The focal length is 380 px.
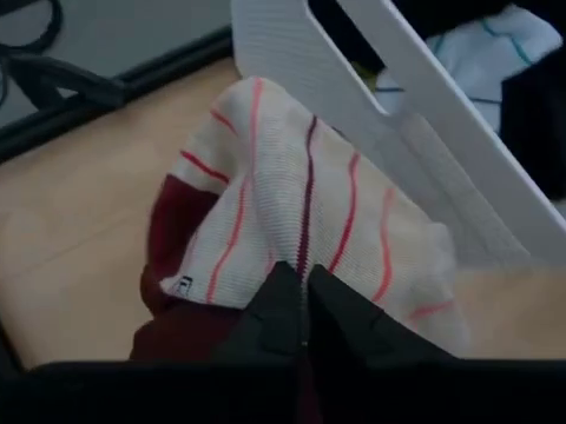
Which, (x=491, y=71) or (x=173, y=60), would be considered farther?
(x=173, y=60)

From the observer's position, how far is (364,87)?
20.1cm

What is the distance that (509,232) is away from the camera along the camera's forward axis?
0.551 ft

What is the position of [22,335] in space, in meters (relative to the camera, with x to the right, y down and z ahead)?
(-0.207, 0.098, 0.292)

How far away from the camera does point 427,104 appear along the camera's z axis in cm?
16.8

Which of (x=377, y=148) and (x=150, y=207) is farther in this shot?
(x=150, y=207)

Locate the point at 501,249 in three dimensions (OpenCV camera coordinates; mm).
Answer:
(101, 17, 179)

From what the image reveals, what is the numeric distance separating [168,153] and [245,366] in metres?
0.334

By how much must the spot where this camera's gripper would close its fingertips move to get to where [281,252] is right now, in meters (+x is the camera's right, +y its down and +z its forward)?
(-0.007, -0.008, 0.001)

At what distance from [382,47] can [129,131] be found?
25.6 centimetres

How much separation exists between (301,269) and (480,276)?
31.1cm

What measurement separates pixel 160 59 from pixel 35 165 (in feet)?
0.481

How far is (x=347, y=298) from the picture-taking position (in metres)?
0.082

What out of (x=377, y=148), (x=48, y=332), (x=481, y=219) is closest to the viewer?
(x=481, y=219)

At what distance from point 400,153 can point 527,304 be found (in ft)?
0.833

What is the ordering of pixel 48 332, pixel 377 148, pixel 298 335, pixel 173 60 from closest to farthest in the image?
pixel 298 335 → pixel 377 148 → pixel 48 332 → pixel 173 60

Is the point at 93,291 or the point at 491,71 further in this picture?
the point at 93,291

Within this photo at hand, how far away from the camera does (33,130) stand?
1.076ft

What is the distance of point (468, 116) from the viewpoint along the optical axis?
0.151m

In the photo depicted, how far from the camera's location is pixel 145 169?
0.339 meters

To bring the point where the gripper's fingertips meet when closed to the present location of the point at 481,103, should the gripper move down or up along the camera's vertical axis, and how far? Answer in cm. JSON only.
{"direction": "up", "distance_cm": 8.9}

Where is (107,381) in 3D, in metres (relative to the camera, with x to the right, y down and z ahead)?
(-0.016, 0.016, 0.034)

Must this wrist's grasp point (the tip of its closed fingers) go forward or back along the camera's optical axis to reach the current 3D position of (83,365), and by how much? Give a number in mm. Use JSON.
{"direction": "back", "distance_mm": 75}

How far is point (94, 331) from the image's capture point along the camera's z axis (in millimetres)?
301

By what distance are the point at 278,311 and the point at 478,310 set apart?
1.103 feet

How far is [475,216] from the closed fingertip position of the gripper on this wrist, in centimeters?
11.2

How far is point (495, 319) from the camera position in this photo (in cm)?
35.1
